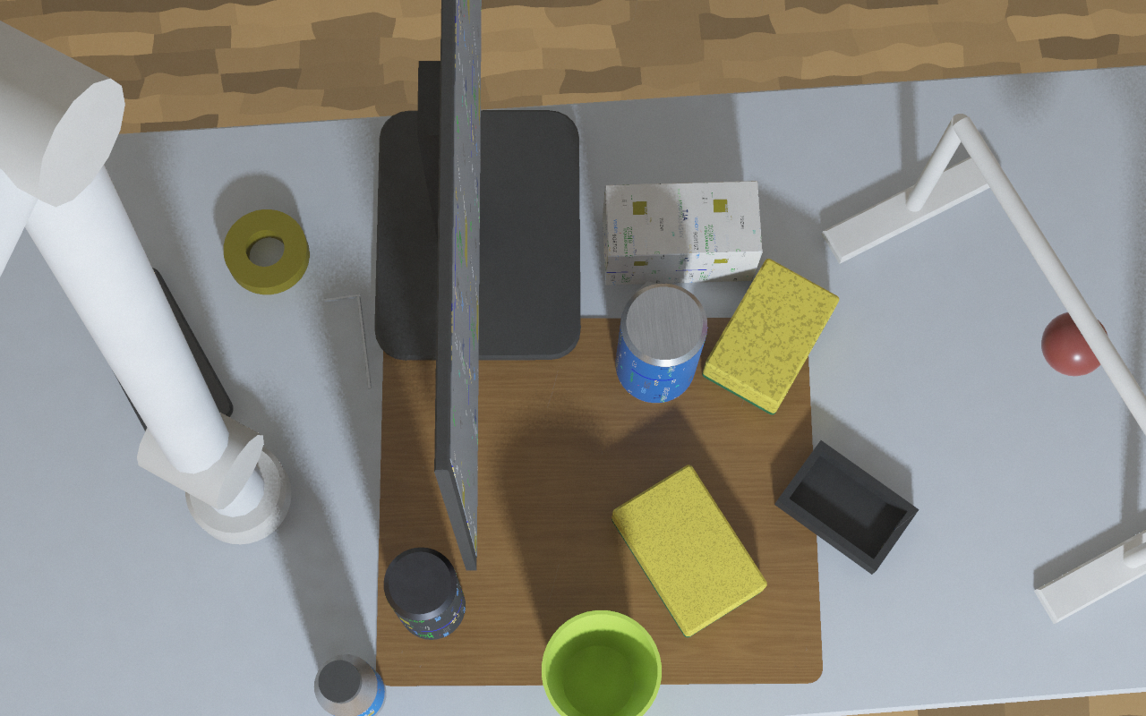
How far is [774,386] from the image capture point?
4.521 ft

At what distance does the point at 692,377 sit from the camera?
139.3cm

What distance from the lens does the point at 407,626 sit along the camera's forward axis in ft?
4.255

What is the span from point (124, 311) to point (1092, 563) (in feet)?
2.688

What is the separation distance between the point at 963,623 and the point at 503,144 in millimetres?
547

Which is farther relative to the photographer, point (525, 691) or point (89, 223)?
point (525, 691)

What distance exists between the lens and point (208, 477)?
1.194 meters

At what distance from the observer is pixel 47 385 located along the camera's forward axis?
1412mm

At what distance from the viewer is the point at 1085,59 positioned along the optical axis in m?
2.453

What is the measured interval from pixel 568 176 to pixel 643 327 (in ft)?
0.681

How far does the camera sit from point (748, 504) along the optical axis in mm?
1391

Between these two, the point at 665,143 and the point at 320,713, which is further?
the point at 665,143

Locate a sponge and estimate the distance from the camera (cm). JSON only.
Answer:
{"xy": [688, 550], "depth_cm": 134.8}

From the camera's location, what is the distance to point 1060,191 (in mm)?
1468

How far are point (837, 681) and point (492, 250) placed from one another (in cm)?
44.8

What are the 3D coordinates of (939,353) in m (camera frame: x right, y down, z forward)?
(0.304, -0.003, 1.428)

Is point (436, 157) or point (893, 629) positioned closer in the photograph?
point (436, 157)

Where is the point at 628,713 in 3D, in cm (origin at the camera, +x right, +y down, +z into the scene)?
(4.1, 26.7, 129.1)
